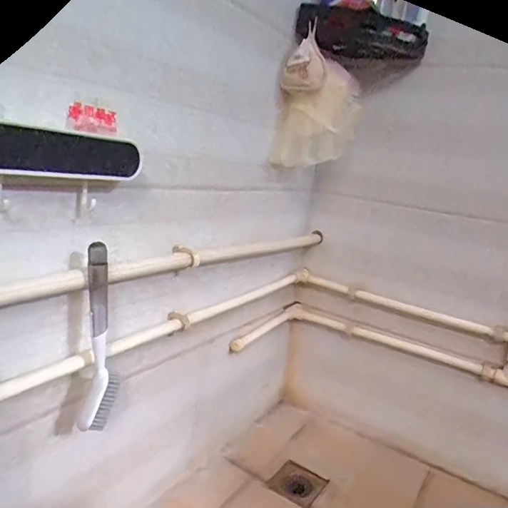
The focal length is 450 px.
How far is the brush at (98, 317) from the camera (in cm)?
56.7
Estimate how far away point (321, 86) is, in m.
0.849
